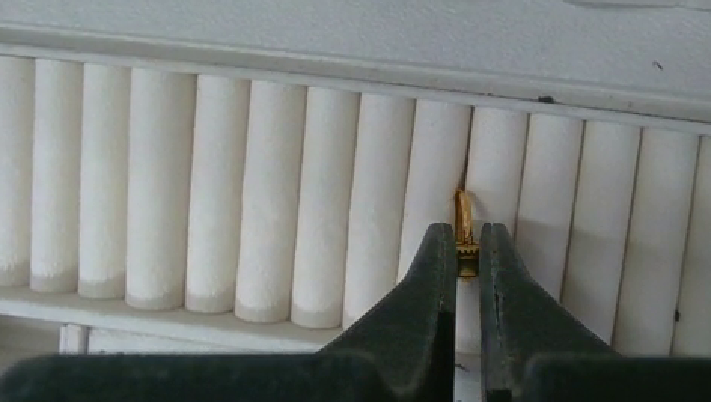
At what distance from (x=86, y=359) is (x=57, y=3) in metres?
0.141

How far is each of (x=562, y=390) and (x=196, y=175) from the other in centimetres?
14.6

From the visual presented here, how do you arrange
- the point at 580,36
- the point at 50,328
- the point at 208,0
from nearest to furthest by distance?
the point at 580,36 → the point at 208,0 → the point at 50,328

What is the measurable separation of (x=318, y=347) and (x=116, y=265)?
0.187 feet

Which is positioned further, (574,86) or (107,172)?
(107,172)

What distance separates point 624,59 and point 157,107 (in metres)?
0.110

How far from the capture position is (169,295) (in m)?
0.172

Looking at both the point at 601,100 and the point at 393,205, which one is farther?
the point at 393,205

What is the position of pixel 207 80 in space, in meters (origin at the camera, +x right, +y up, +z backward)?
(-0.035, 0.029, -0.165)

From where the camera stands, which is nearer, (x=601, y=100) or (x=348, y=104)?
(x=601, y=100)

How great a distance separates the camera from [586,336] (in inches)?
3.12

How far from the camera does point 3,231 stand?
7.22 inches

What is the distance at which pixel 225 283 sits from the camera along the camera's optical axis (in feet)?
0.557

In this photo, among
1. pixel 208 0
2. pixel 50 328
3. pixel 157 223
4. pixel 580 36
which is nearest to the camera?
pixel 580 36

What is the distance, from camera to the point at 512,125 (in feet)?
0.473

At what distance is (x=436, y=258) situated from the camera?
0.384 feet

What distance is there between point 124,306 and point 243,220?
3.6 centimetres

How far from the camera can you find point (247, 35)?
147 millimetres

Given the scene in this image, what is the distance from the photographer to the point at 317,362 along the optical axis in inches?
1.39

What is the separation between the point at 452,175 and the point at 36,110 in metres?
0.105

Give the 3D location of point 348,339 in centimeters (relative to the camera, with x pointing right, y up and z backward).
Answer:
(0.0, -1.8, -8.7)

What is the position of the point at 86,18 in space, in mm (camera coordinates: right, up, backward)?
(-59, 41, -157)

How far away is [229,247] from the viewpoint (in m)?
0.169
